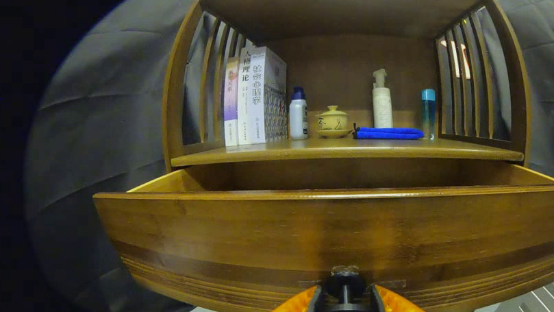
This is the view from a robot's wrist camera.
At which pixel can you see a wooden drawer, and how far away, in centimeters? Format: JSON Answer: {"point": [347, 229], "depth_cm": 12.3}
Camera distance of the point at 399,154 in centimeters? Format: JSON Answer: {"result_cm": 23.1}
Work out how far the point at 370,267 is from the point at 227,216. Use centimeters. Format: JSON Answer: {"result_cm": 10.5}
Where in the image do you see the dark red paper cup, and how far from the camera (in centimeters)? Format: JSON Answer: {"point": null, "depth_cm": null}
